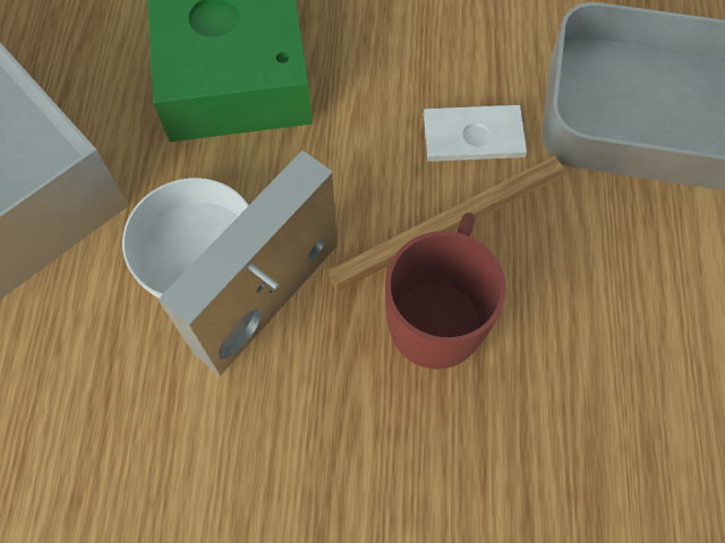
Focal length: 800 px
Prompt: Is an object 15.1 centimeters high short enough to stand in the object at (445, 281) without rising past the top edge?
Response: no

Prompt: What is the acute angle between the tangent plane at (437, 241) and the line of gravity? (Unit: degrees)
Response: 1

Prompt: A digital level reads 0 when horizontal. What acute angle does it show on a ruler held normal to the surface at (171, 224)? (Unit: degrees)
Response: 90

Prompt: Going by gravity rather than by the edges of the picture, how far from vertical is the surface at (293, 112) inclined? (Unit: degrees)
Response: 0

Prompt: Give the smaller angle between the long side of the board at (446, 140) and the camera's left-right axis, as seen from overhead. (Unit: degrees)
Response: 3

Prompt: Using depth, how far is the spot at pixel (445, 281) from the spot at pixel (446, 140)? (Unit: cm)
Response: 13.3

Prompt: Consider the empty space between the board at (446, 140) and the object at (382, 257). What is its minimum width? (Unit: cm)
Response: 1.8

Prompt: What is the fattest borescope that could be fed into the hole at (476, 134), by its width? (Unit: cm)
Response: 2.5

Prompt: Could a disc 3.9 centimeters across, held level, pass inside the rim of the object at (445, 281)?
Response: yes

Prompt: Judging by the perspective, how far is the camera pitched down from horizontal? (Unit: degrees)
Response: 67

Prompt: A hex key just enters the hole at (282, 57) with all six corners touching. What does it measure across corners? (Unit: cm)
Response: 1.1

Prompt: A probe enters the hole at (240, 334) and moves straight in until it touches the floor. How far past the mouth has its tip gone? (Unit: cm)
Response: 0.7

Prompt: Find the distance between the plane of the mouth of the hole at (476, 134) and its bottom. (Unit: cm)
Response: 0.5

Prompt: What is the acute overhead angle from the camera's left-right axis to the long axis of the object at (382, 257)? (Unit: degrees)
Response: 29

